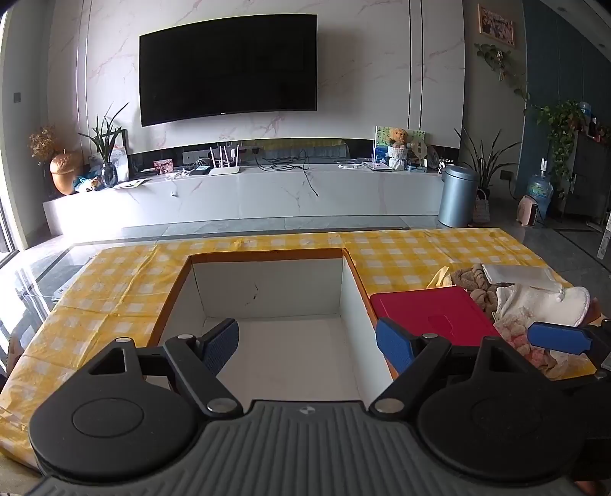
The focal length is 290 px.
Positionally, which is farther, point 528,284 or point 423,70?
point 423,70

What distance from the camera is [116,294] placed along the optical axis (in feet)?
1.432

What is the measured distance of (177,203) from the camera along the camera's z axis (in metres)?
1.651

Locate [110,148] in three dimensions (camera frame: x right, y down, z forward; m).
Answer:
(-1.328, -0.724, 1.499)

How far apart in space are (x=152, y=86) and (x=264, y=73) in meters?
0.727

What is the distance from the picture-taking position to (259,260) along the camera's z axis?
14.06 inches

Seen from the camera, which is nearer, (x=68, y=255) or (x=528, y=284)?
(x=528, y=284)

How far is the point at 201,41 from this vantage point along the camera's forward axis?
129.2 cm

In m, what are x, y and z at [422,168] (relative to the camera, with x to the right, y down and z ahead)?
(0.792, -0.599, 1.791)

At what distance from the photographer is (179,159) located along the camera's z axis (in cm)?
175.7

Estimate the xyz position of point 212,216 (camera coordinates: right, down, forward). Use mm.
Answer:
(-594, -240, 1718)

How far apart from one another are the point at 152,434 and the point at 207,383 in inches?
0.89

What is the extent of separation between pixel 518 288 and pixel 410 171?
1.555 metres

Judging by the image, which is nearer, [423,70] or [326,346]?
[326,346]

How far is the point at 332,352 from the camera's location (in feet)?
1.134

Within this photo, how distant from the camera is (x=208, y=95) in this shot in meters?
1.478

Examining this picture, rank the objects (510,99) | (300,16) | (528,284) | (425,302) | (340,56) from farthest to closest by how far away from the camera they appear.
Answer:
(510,99) > (340,56) > (300,16) > (528,284) > (425,302)

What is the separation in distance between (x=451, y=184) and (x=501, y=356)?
181.4 cm

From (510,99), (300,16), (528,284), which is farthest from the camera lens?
(510,99)

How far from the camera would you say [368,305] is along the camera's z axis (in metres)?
0.265

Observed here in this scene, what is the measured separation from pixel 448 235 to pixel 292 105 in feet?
4.357

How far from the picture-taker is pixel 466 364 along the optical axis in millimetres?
81

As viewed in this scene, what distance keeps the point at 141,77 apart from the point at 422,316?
78.80 inches
